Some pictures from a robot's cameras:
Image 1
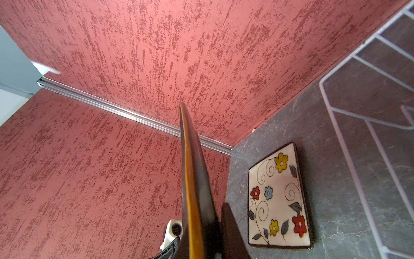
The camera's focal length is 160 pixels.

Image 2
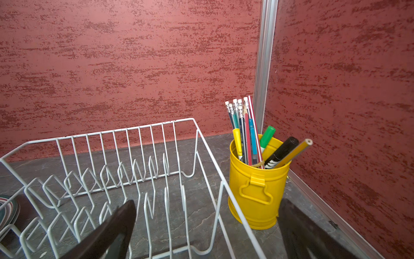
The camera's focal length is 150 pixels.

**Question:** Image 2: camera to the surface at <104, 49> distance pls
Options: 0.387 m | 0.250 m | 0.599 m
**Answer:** 0.387 m

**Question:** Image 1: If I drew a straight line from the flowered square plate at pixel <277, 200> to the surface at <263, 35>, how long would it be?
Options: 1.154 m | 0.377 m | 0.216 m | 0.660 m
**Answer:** 0.377 m

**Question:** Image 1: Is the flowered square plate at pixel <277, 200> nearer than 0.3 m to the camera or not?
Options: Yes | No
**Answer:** No

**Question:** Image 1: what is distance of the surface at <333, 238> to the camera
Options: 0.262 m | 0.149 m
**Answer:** 0.262 m

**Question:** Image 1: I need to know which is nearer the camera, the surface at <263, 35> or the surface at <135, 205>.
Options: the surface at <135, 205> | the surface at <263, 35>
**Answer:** the surface at <263, 35>

